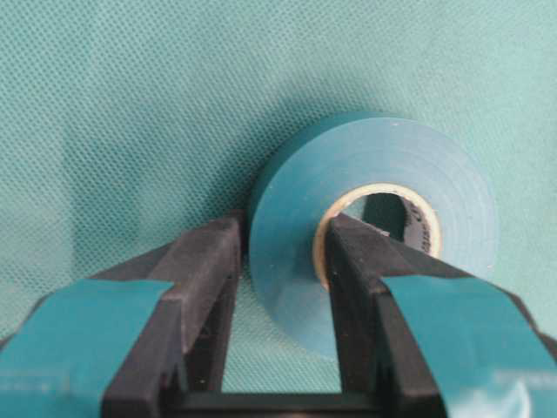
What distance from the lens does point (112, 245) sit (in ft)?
0.44

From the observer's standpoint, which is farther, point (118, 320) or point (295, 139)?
point (295, 139)

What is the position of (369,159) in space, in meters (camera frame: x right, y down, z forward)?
(0.026, -0.012, 0.142)

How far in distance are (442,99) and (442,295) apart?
93mm

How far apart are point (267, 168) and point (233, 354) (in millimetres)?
62

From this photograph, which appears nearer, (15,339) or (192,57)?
(15,339)

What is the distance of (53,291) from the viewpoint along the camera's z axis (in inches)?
4.10

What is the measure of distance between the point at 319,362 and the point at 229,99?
0.294 feet

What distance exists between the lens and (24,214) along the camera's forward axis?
148 millimetres

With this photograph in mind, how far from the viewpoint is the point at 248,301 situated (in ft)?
0.56

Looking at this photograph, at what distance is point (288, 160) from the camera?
0.454 feet

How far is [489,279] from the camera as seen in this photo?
10.3 cm

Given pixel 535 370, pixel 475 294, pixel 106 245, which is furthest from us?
pixel 106 245

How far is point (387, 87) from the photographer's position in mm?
161

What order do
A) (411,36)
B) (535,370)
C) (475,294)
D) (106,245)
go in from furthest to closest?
(411,36), (106,245), (475,294), (535,370)

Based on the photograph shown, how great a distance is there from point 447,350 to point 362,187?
0.237ft

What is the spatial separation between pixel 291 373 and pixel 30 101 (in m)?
0.11

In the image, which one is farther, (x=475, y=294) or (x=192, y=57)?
(x=192, y=57)

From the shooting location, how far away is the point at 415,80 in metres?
0.16

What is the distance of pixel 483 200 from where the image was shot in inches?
5.94

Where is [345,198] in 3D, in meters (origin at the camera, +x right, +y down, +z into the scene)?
(0.020, -0.002, 0.143)

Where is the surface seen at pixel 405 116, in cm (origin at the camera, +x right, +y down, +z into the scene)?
(4.1, -2.6, 16.5)

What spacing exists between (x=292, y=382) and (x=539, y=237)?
0.316ft
